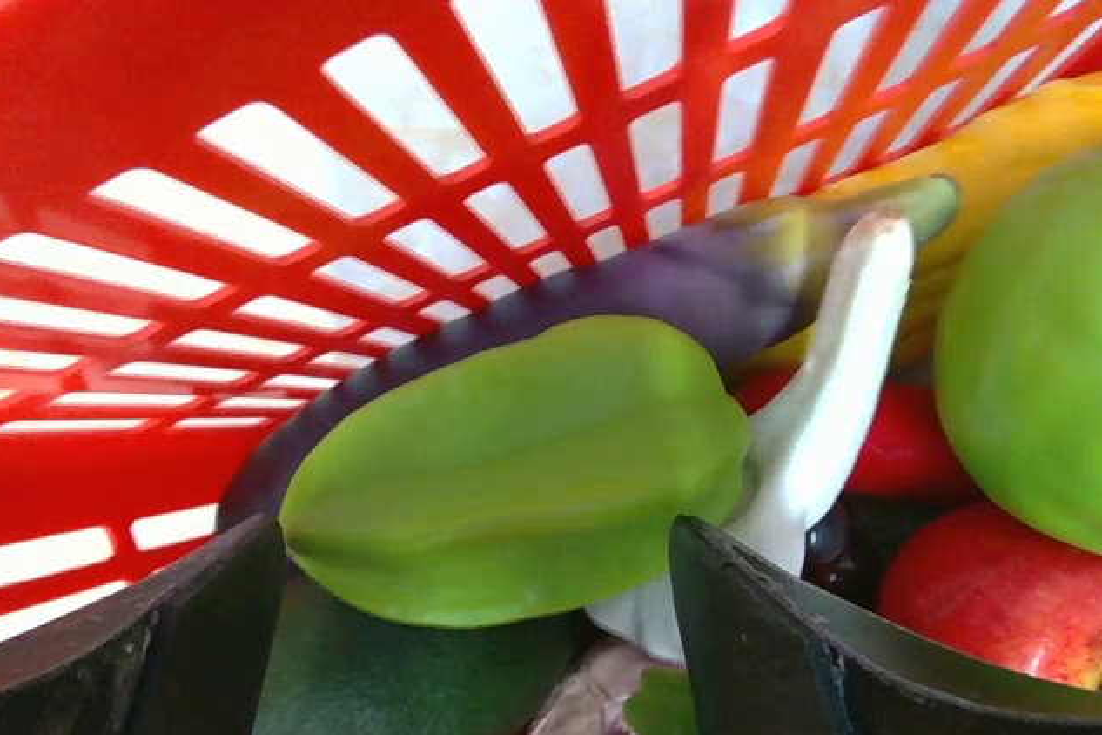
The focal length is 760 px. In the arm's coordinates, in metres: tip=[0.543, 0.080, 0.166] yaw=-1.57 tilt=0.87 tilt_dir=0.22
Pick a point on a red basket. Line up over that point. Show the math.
Red basket: pixel (87, 260)
Where the gripper would land: (476, 526)
Error right in the image: about -0.037 m
Error up in the image: about 0.043 m
Image right, in the arm's axes = (cos(yaw), sin(yaw)) = (cos(-1.57), sin(-1.57)) = (0.001, -1.000)
Image up, in the arm's axes = (-sin(yaw), cos(yaw)) = (1.000, 0.001)
Move = error right * image right + error up * image up = -0.037 * (0.001, -1.000) + 0.043 * (1.000, 0.001) = (0.043, 0.037) m
Target = tip + move = (0.543, 0.080) + (0.043, 0.037) = (0.586, 0.117) m
Length of the move = sqrt(0.043^2 + 0.037^2) = 0.057 m
Already lined up (within 0.02 m)? 0.057 >= 0.02, so no
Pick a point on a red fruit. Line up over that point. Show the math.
Red fruit: pixel (1097, 622)
Where the gripper would land: (476, 526)
Error right in the image: about 0.113 m
Error up in the image: about -0.015 m
Image right, in the arm's axes = (cos(yaw), sin(yaw)) = (cos(-1.57), sin(-1.57)) = (0.001, -1.000)
Image up, in the arm's axes = (-sin(yaw), cos(yaw)) = (1.000, 0.001)
Move = error right * image right + error up * image up = 0.113 * (0.001, -1.000) + (-0.015) * (1.000, 0.001) = (-0.015, -0.113) m
Target = tip + move = (0.543, 0.080) + (-0.015, -0.113) = (0.528, -0.033) m
Length of the move = sqrt((-0.015)^2 + (-0.113)^2) = 0.114 m
Already lined up (within 0.02 m)? 0.114 >= 0.02, so no
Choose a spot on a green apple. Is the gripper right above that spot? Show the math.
Green apple: pixel (1088, 312)
Where the gripper would land: (476, 526)
Error right in the image: about 0.099 m
Error up in the image: about 0.039 m
Image right, in the arm's axes = (cos(yaw), sin(yaw)) = (cos(-1.57), sin(-1.57)) = (0.001, -1.000)
Image up, in the arm's axes = (-sin(yaw), cos(yaw)) = (1.000, 0.001)
Move = error right * image right + error up * image up = 0.099 * (0.001, -1.000) + 0.039 * (1.000, 0.001) = (0.039, -0.099) m
Target = tip + move = (0.543, 0.080) + (0.039, -0.099) = (0.582, -0.019) m
Length of the move = sqrt(0.039^2 + (-0.099)^2) = 0.106 m
Lined up (within 0.02 m)? 0.106 >= 0.02, so no
